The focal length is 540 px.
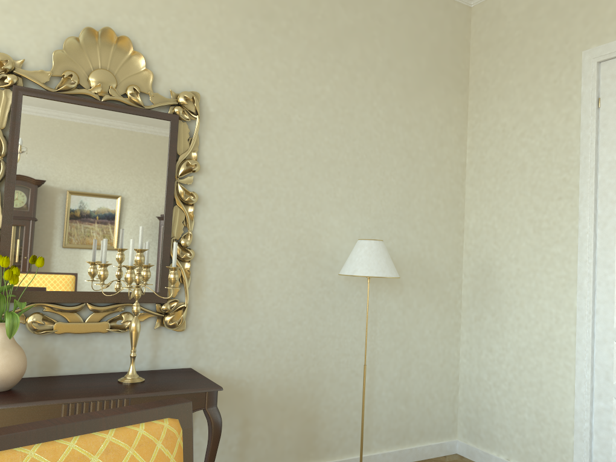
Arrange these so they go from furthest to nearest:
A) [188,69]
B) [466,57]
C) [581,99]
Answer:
[466,57]
[581,99]
[188,69]

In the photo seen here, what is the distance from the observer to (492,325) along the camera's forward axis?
3887 mm

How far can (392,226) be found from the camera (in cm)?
382

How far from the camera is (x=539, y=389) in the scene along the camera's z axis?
3526 mm

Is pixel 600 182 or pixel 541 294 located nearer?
pixel 600 182

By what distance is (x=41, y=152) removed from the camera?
8.68ft

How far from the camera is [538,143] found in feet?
12.0

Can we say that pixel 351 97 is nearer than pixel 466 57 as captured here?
Yes

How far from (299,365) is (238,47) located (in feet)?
6.60

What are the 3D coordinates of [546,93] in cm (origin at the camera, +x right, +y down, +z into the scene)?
(162, -93, 364)

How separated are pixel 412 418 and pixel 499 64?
2.69 meters

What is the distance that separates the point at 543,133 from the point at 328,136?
1.47 meters

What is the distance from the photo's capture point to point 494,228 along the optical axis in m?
3.93

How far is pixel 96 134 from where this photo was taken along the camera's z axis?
2.78 m

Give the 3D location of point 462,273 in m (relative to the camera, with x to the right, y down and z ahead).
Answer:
(1.20, 0.33, 4.16)

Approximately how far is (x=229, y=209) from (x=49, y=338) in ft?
3.87

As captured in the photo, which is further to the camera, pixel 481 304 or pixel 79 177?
pixel 481 304

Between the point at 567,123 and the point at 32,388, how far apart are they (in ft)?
11.2

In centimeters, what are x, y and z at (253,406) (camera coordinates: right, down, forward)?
(-33, 106, 324)

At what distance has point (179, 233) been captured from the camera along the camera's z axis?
300 centimetres

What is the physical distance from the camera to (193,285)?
307 cm

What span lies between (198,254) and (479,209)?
2.19 meters

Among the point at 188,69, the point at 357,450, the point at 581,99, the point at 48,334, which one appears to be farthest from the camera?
the point at 357,450
